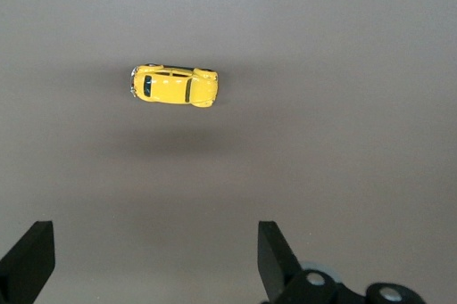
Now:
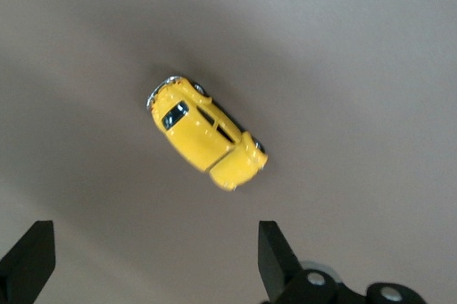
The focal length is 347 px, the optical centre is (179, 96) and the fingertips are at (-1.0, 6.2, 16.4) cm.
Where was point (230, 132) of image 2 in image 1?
[182, 72]
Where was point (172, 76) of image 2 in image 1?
[135, 70]
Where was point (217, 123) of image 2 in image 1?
[172, 73]
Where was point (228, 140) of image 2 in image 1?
[183, 77]
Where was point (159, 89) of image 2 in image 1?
[132, 81]
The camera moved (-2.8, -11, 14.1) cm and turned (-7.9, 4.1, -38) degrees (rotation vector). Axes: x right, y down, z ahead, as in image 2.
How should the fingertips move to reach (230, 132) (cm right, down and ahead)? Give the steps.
Same point in image 1: (182, 72)
Lens distortion: small
With the camera's turn undone = (182, 72) rotated by (7.9, -4.1, 38) degrees = (189, 26)
Disparity in y = 26 − 132 = -106 px
Pixels from centre = 26 − 96 = -70 px
Depth = (focal length × move down − pixels from centre × move ahead) / disparity = (347 × (-11) − (-70) × 14.1) / (-106) = (-3817 − (-987)) / (-106) = -2830 / (-106) = 26.7 cm
Right of the camera = (x − centre x) × depth / focal length = (230 − 179) × 26.7 / 347 = 3.9 cm
Down from the camera = (y − centre y) × depth / focal length = (132 − 96) × 26.7 / 347 = 2.8 cm
From the fingertips = (right, down, depth) − fingertips = (3.9, 2.8, 26.7) − (-1.0, 6.2, 16.4) = (4.9, -3.4, 10.3) cm
If I closed now, would that point be between the fingertips? no
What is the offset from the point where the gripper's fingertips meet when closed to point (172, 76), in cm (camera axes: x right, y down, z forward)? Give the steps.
Same point in image 1: (135, 70)
Lens distortion: small
With the camera's turn undone = (135, 70) rotated by (7.9, -4.1, 38) degrees = (152, -7)
Disparity in y = -7 − 76 = -83 px
Pixels from centre = -7 − 96 = -103 px
Depth = (focal length × move down − pixels from centre × move ahead) / disparity = (347 × (-11) − (-103) × 14.1) / (-83) = (-3817 − (-1452.3)) / (-83) = -2364.7 / (-83) = 28.5 cm
Right of the camera = (x − centre x) × depth / focal length = (172 − 179) × 28.5 / 347 = -0.6 cm
Down from the camera = (y − centre y) × depth / focal length = (76 − 96) × 28.5 / 347 = -1.6 cm
From the fingertips = (right, down, depth) − fingertips = (-0.6, -1.6, 28.5) − (-1.0, 6.2, 16.4) = (0.4, -7.8, 12.1) cm
If I closed now, would that point be between the fingertips? no
